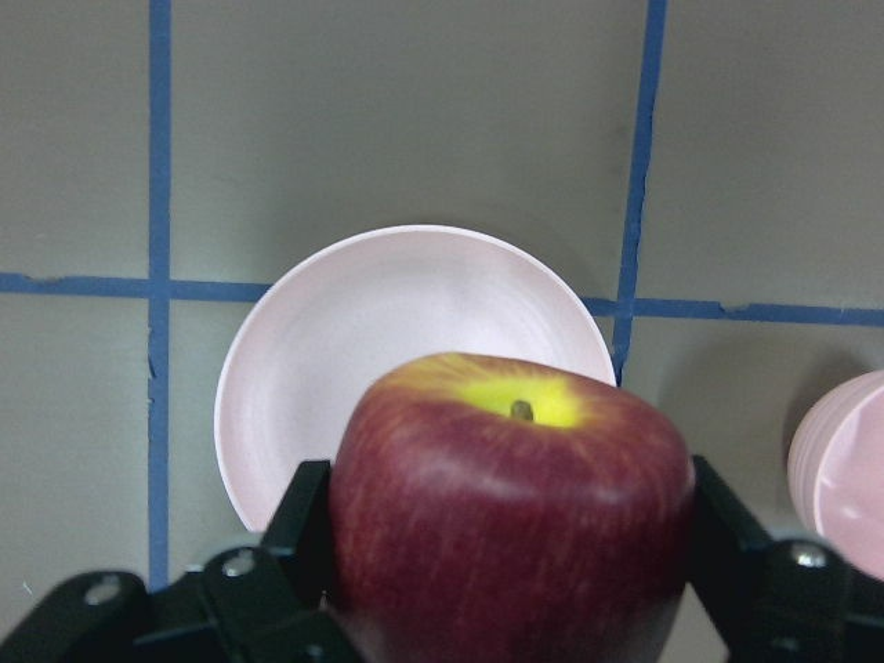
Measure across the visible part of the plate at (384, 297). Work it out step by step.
Real span: about 17.7 cm
Opposite edges: (214, 421), (560, 277)
Span in the image = sqrt((560 - 214)^2 + (421 - 277)^2) = 375 px
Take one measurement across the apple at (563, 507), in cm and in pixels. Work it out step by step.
Real span: about 6.8 cm
Opposite edges: (329, 507), (691, 507)
Span in the image = 691 - 329 = 362 px
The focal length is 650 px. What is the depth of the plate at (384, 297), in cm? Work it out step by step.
Distance = focal length * real span / span in the image = 650 * 17.7 / 375 = 30.7 cm
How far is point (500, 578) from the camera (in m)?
0.102
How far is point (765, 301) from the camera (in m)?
0.354
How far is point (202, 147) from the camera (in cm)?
31.1
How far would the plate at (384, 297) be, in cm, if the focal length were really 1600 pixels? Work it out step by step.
Distance = focal length * real span / span in the image = 1600 * 17.7 / 375 = 75.5 cm
